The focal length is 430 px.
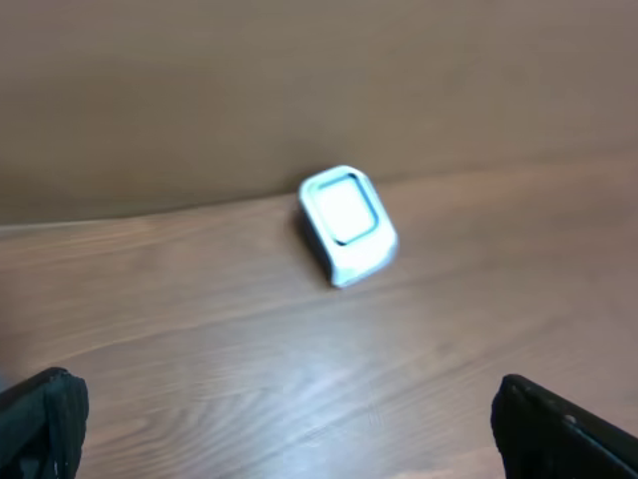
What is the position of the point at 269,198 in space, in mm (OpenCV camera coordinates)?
(-72, -58, 617)

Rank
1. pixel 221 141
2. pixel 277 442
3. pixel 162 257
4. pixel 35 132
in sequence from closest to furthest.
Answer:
pixel 35 132 < pixel 277 442 < pixel 221 141 < pixel 162 257

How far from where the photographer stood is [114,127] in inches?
17.10

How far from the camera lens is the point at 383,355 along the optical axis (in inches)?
21.08

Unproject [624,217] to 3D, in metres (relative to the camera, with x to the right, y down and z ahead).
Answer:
(0.480, -0.035, 0.718)

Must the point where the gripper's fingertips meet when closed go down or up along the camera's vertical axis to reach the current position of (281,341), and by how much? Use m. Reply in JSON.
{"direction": "down", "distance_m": 0.089}

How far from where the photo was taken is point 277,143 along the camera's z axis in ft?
1.73

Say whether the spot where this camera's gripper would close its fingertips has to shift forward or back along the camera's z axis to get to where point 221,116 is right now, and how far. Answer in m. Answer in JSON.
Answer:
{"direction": "forward", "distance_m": 0.369}

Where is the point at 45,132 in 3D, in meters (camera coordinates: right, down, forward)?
(-0.278, -0.109, 0.416)

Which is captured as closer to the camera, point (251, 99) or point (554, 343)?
point (251, 99)

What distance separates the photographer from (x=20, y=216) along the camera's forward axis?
51.3cm

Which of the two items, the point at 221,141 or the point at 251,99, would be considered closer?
the point at 251,99

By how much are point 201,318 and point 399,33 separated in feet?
1.25

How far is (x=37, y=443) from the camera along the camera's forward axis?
79mm

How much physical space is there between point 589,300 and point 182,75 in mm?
605

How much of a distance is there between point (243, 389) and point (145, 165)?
285mm

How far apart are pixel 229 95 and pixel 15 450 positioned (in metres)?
0.41

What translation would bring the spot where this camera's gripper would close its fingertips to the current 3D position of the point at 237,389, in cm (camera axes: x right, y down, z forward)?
(-8.5, 13.6, 38.9)

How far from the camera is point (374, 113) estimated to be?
52.7 cm

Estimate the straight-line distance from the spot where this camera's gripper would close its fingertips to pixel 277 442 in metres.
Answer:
0.42

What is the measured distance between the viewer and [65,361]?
1.515ft

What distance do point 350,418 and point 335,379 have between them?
4.5cm

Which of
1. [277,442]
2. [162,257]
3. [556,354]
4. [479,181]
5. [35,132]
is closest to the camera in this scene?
[35,132]

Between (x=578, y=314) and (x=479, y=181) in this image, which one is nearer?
(x=578, y=314)

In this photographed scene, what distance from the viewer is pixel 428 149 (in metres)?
0.63

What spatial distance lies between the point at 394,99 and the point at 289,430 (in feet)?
1.30

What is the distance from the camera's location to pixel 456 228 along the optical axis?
2.131ft
